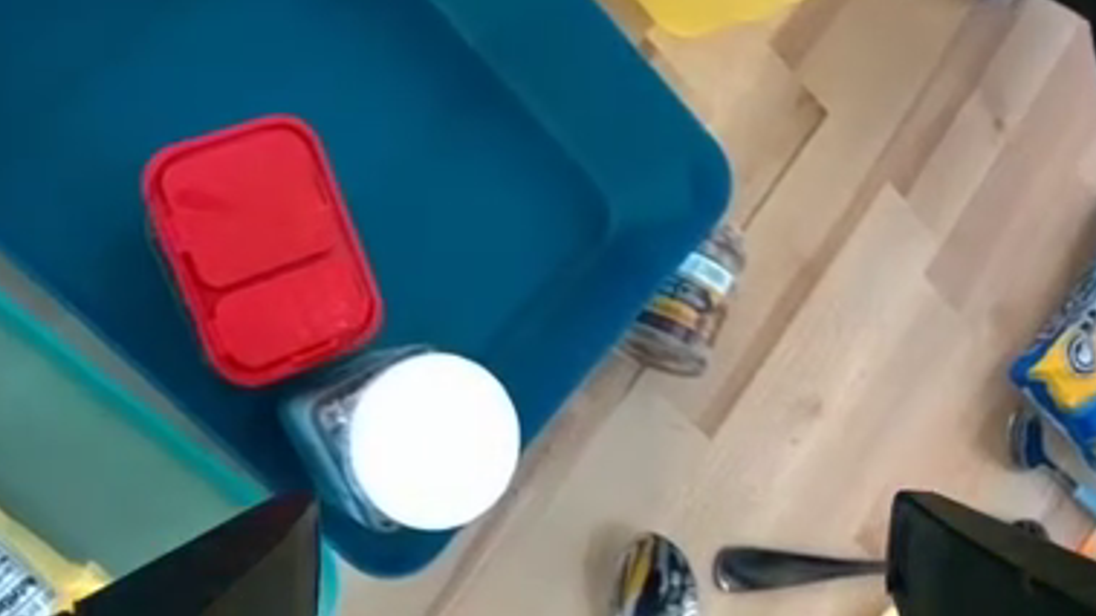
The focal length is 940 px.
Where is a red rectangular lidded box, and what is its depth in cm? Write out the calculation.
Location: (261, 247)
Edges: (214, 131), (309, 367)
Apparent size = sqrt((309 - 214)**2 + (367 - 131)**2) = 254 px
Physical size ~ 6.6 cm
Distance = focal length * physical size / apparent size = 940 * 6.6 / 254 = 24.4 cm
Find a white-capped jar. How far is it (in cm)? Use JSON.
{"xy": [429, 441], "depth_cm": 23.6}
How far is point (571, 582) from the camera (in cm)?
37.1
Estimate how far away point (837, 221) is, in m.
0.427
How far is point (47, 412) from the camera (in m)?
0.301
